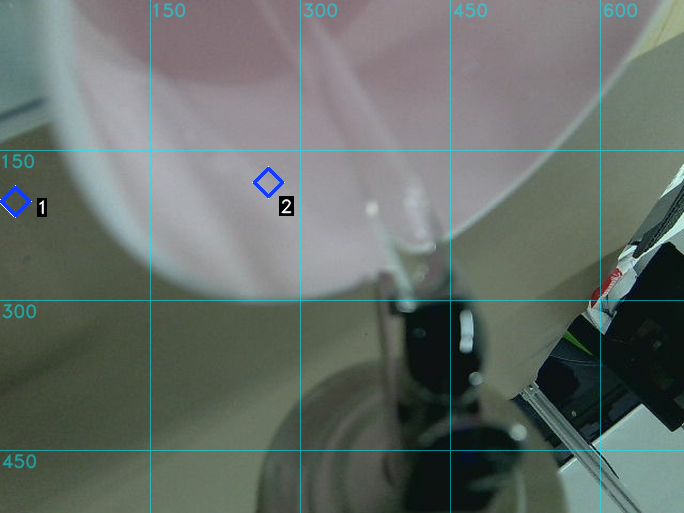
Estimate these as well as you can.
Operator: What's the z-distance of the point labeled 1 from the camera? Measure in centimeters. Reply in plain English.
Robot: Roughly 17 centimetres from the viewpoint.
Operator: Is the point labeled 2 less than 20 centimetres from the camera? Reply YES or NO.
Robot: YES
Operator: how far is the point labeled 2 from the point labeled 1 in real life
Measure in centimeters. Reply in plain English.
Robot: Somewhere around 13 centimetres.
